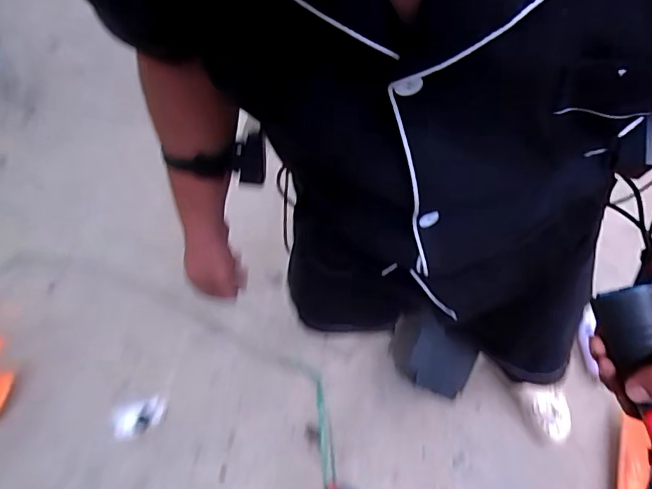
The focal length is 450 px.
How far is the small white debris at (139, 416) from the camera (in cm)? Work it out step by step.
Edge pixels: (112, 424), (166, 408)
True size ~ 16.3 cm
Size in pixels = sqrt((166 - 112)**2 + (424 - 408)**2) = 56 px
Distance = focal length * true size / size in pixels = 450 * 16.3 / 56 = 131.0 cm
